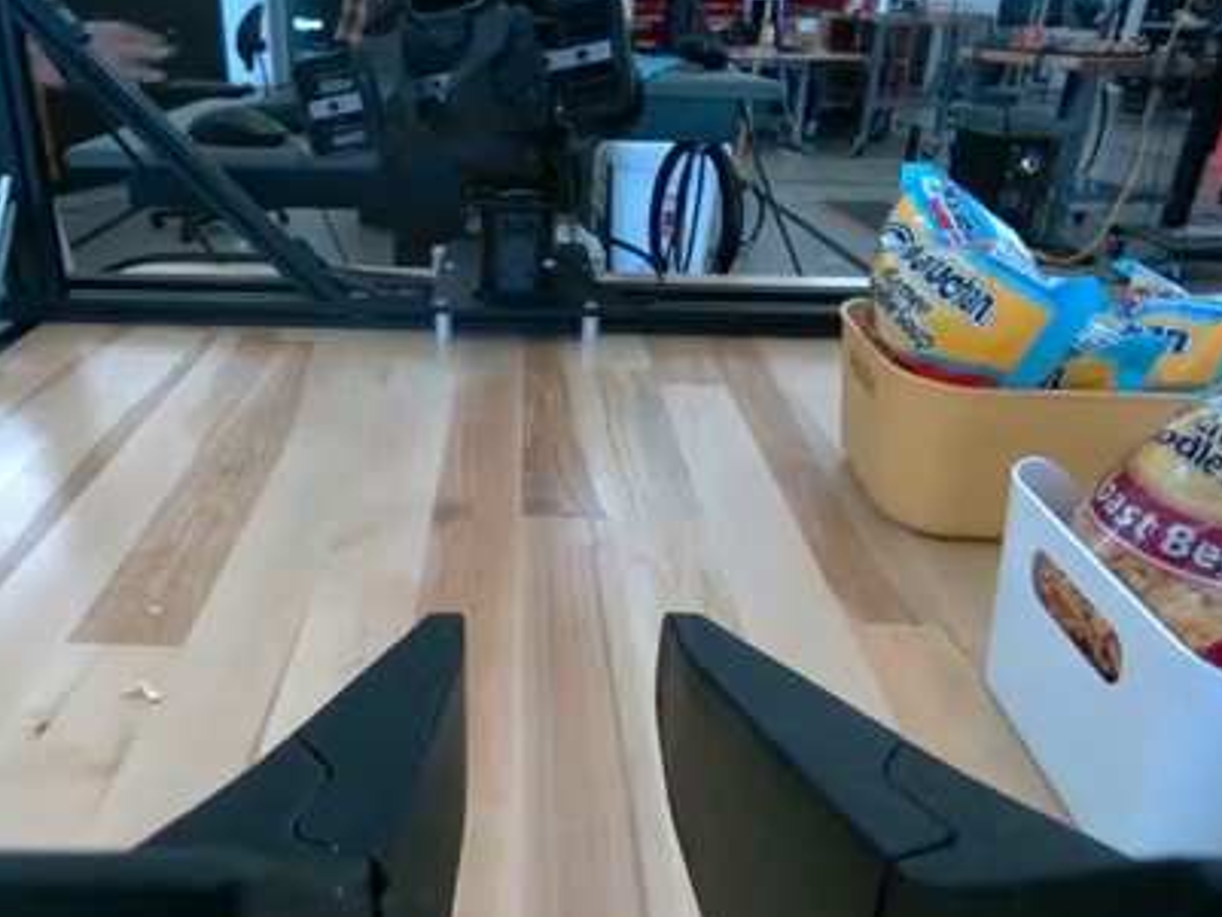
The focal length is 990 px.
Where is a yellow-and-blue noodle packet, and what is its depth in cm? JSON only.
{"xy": [979, 318], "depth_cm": 41.3}
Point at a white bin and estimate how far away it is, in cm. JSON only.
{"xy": [1202, 763], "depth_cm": 25.3}
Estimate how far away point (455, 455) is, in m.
0.543
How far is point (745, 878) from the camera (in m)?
0.079
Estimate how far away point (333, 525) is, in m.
0.472
